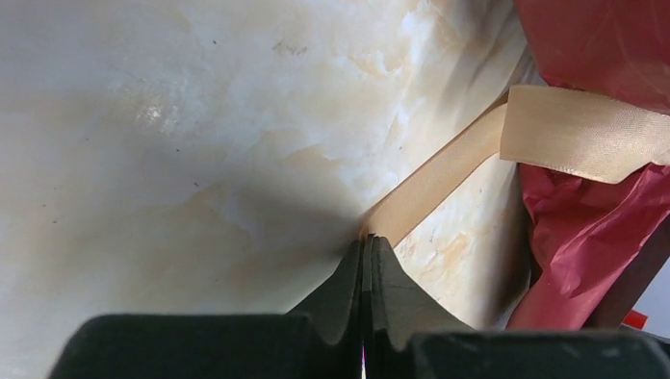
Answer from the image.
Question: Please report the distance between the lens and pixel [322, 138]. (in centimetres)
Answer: Estimated at 12.3cm.

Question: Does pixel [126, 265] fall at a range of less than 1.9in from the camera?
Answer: no

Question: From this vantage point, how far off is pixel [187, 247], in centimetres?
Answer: That's 10.6cm.

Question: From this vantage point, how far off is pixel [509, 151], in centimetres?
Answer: I'd say 14.0cm.

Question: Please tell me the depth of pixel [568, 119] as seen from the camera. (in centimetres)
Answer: 12.4cm, roughly.

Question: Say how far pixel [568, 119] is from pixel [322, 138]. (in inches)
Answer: About 3.0in apart.

